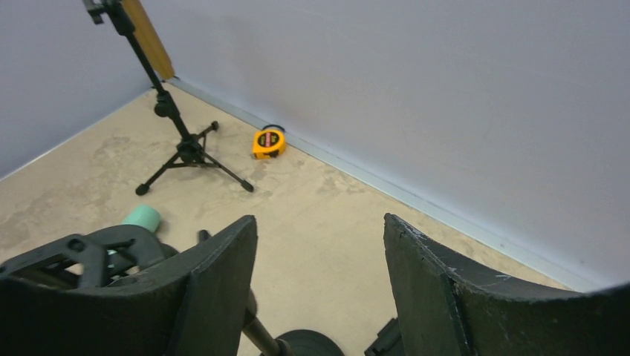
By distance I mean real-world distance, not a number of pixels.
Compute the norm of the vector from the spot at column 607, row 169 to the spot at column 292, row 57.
0.402 m
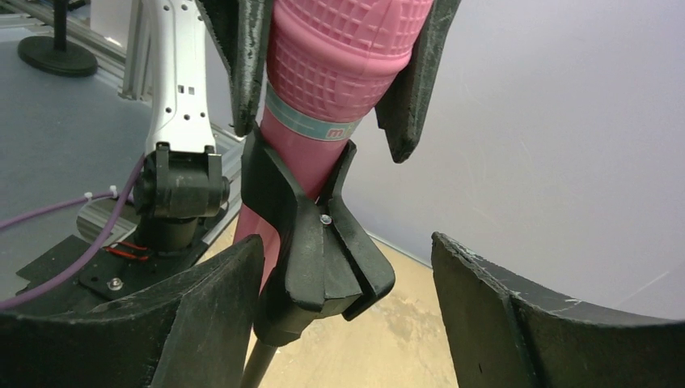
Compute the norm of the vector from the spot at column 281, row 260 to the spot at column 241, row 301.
0.021 m
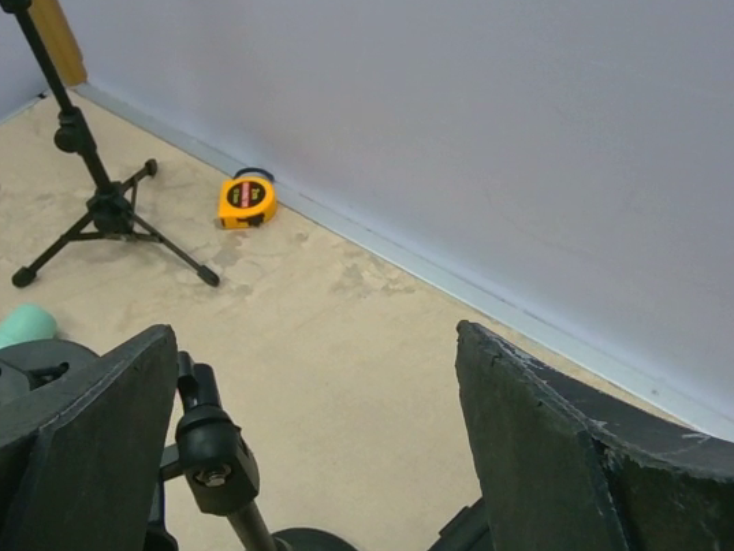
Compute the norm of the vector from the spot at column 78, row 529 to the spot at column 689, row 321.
0.448 m
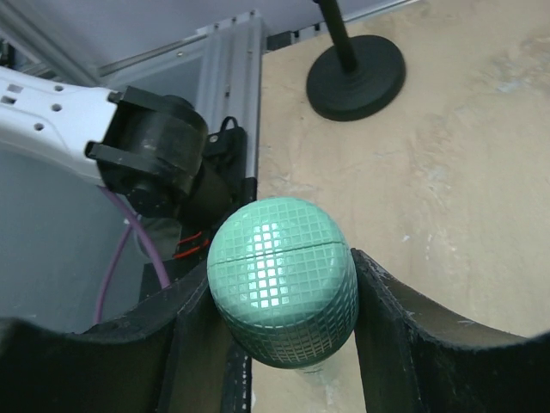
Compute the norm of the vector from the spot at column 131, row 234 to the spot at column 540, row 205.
0.410 m
